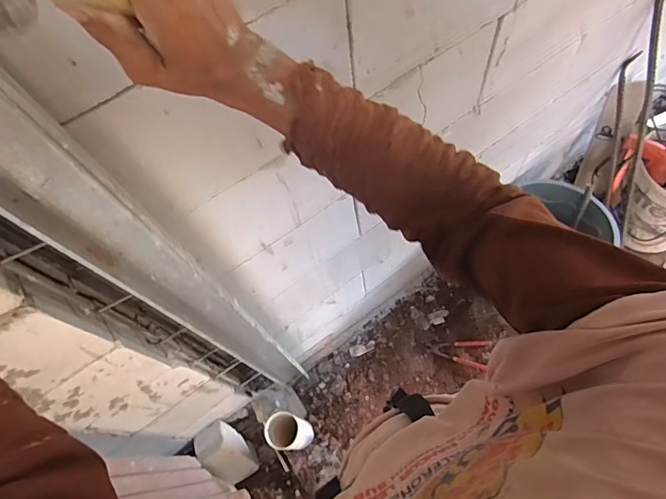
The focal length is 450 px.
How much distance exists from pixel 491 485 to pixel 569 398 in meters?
0.075

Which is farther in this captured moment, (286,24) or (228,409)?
(228,409)

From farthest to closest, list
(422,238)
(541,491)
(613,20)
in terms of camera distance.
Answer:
(613,20) → (422,238) → (541,491)

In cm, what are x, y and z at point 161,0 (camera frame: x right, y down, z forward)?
(-9.1, -13.2, 24.5)

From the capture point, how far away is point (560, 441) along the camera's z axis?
24.6 centimetres

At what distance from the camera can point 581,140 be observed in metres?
1.567

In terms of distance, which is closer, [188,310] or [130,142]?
[130,142]

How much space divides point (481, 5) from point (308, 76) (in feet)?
1.467

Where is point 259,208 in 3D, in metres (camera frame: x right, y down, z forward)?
(-0.111, -0.063, 0.691)

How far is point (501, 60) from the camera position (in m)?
0.774

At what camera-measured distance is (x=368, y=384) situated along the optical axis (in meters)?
1.500

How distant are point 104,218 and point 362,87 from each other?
1.164 ft

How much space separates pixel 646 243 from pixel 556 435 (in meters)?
1.599

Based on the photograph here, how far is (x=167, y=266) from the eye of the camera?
0.634 m

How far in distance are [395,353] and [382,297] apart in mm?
212

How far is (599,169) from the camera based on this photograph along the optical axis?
4.912ft

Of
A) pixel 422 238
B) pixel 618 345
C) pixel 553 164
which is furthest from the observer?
pixel 553 164

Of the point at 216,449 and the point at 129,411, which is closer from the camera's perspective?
the point at 129,411

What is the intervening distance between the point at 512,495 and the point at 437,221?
0.656 feet

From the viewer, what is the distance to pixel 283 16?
0.450 meters

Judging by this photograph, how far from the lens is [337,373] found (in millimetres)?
1531

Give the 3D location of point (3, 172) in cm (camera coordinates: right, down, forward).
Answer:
(-27.0, -6.4, 38.7)

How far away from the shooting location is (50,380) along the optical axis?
703 millimetres
